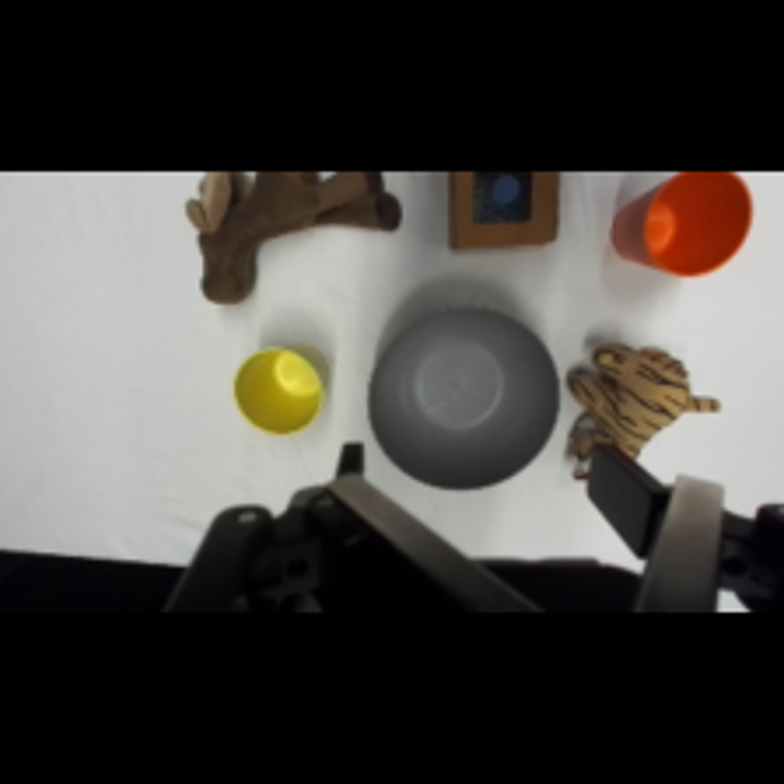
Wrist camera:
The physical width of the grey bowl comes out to 175 mm.
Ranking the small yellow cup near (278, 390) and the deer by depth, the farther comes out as the small yellow cup.
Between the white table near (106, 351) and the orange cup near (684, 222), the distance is 586 mm.
